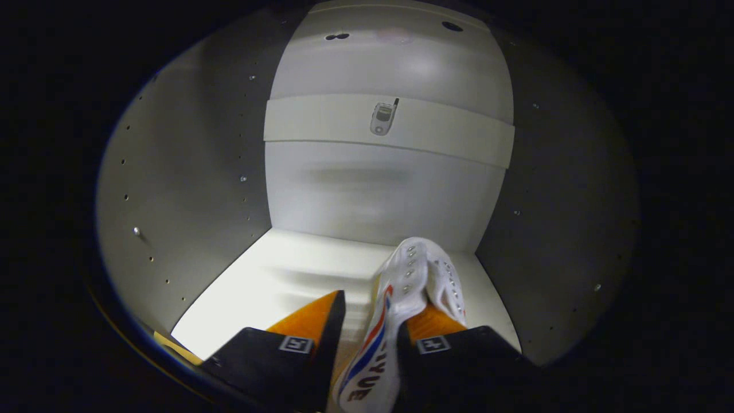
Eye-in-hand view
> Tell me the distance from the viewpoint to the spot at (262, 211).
~24.8 centimeters.
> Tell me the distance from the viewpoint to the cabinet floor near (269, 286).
~16.8 centimeters.
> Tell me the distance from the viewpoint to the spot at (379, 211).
~24.9 centimeters.
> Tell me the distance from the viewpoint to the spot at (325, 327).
~8.3 centimeters.
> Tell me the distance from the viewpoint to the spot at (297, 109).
~19.1 centimeters.
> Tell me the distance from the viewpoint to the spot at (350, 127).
~20.0 centimeters.
